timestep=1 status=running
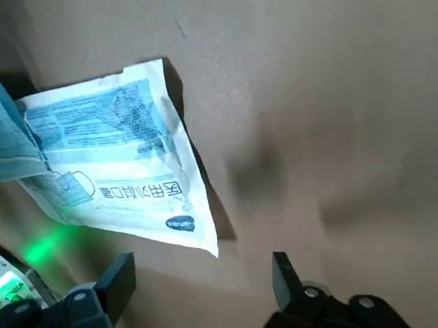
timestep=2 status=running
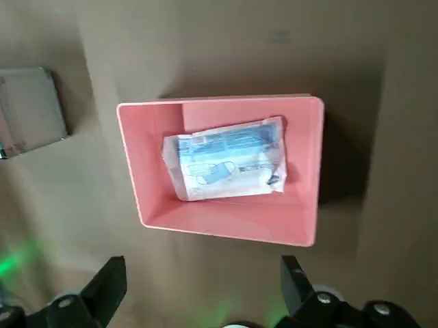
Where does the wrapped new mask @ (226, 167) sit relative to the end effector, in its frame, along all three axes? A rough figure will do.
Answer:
The move is 2 cm to the right, 1 cm up and 35 cm forward.
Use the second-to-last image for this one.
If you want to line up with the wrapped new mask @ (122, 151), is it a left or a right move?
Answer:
Left, judging by the image.
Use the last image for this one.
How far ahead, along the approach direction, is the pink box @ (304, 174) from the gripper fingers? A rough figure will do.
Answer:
The pink box @ (304, 174) is 33 cm ahead.
